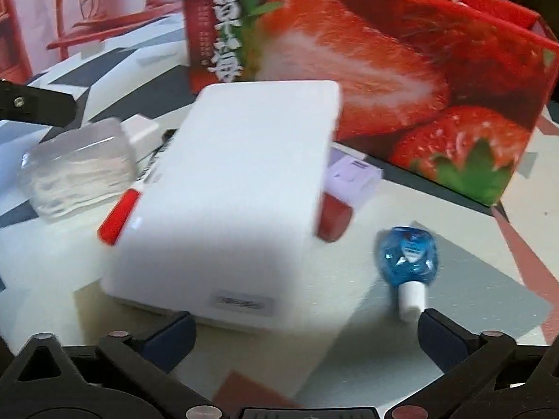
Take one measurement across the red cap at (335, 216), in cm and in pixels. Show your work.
Physical size: about 2.5 cm
Endpoints: (332, 242), (338, 200)
Apparent size = sqrt((338 - 332)^2 + (242 - 200)^2) = 42 px
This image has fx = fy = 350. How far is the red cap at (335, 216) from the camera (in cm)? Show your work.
Depth = focal length * physical size / apparent size = 350 * 2.5 / 42 = 20.8 cm
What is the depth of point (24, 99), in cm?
12.1
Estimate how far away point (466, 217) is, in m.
0.225
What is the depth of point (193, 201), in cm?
18.2
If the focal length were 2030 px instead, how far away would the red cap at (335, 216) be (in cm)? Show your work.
Depth = focal length * physical size / apparent size = 2030 * 2.5 / 42 = 120.8 cm
